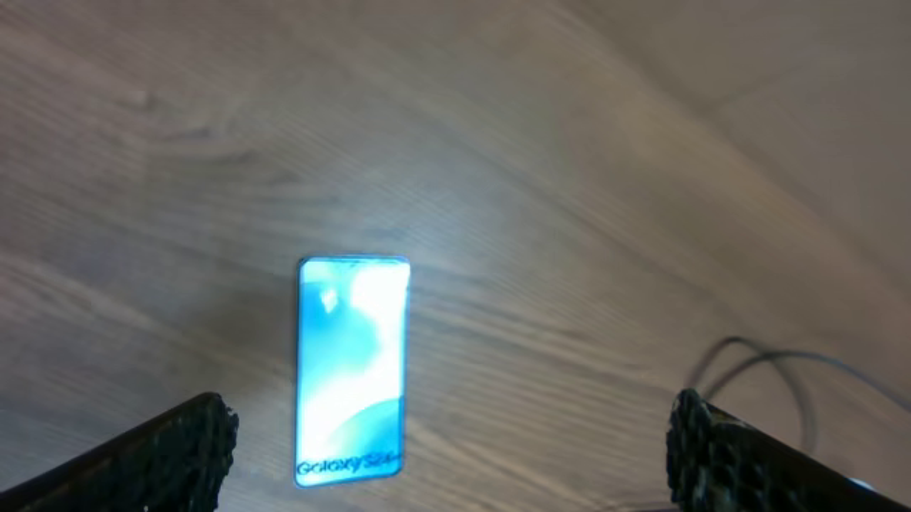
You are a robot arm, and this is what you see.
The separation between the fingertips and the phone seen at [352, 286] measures 243 mm.
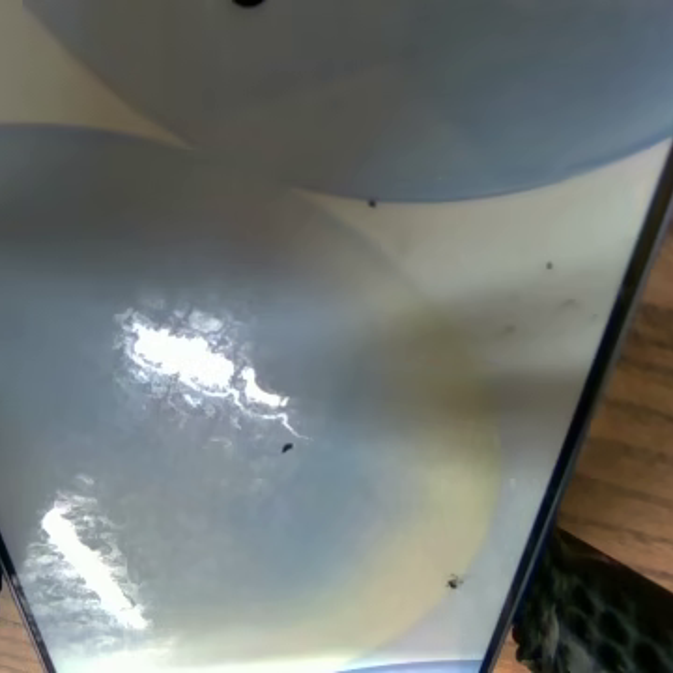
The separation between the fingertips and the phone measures 56 mm.
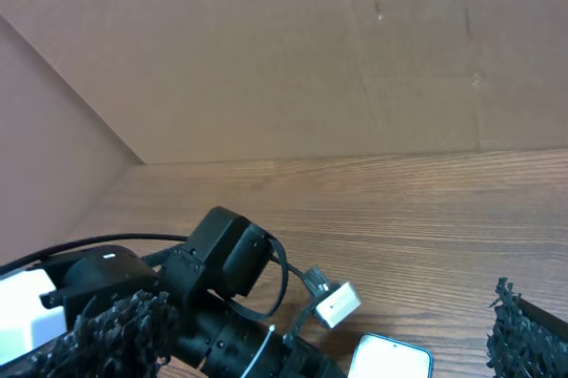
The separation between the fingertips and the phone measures 299 mm.
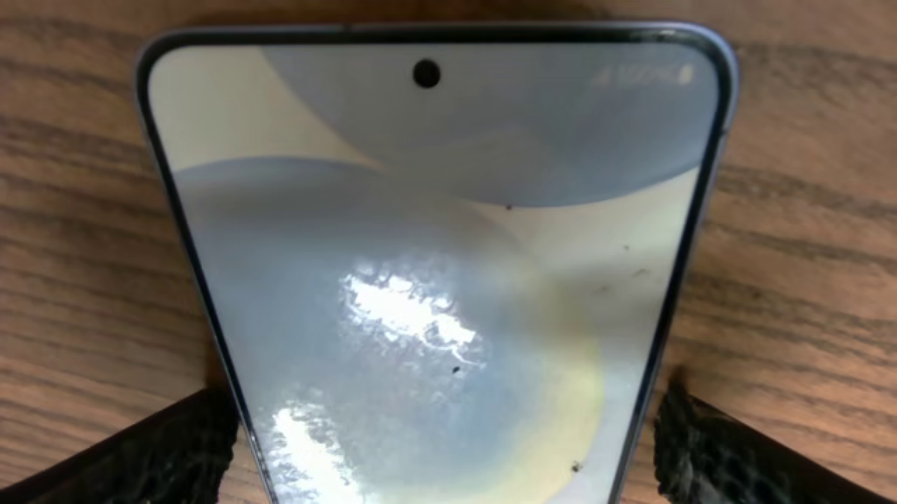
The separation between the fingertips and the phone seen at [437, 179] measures 51 mm.
